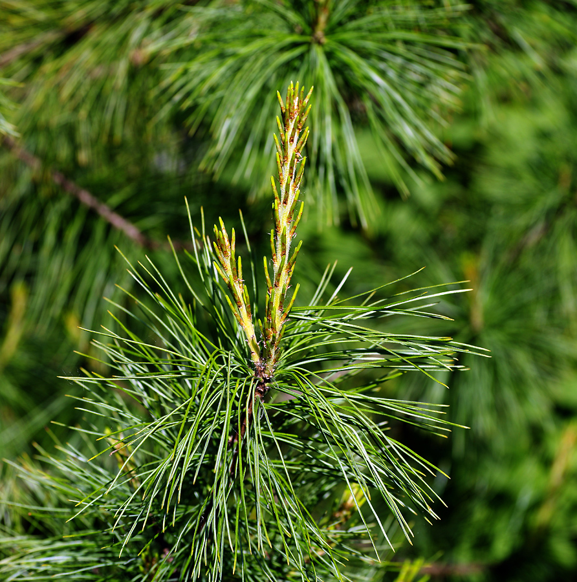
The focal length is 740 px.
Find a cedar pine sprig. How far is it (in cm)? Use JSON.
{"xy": [278, 240], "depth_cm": 28.4}
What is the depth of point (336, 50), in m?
0.383
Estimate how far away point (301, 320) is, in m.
0.308
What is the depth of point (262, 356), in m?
0.305
